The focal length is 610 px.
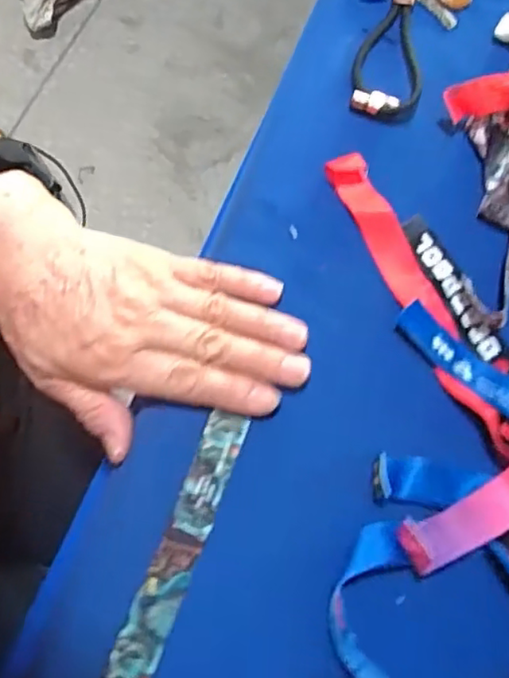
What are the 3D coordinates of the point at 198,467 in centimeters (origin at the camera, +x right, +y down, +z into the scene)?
(-3.1, 6.2, 32.6)

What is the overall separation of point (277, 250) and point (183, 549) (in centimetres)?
16.7

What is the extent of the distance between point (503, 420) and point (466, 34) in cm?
25.2

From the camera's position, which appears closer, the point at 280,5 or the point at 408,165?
the point at 408,165

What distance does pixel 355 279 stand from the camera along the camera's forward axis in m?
0.351

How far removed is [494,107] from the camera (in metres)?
0.356

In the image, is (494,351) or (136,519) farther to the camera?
(136,519)

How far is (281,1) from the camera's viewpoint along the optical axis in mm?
1237

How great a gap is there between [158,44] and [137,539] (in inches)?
43.96

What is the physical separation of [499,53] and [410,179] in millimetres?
113

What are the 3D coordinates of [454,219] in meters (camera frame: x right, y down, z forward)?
(0.121, -0.077, 0.378)

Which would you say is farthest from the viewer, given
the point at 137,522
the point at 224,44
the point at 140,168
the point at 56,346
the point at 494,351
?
the point at 224,44

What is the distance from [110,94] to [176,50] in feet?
0.596

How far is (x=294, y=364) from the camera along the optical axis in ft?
1.084

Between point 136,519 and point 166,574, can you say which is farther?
point 136,519

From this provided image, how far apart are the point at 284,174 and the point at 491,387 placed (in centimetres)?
16.4

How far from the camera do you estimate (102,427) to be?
0.324 metres

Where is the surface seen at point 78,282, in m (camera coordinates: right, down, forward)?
(-0.094, -0.032, 0.311)

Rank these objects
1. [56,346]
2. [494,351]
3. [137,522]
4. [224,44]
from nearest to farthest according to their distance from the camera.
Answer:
1. [56,346]
2. [494,351]
3. [137,522]
4. [224,44]

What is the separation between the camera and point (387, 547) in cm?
32.1

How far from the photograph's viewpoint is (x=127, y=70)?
3.851ft

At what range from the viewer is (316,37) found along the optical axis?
394 millimetres

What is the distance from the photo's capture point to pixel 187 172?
108.8 cm
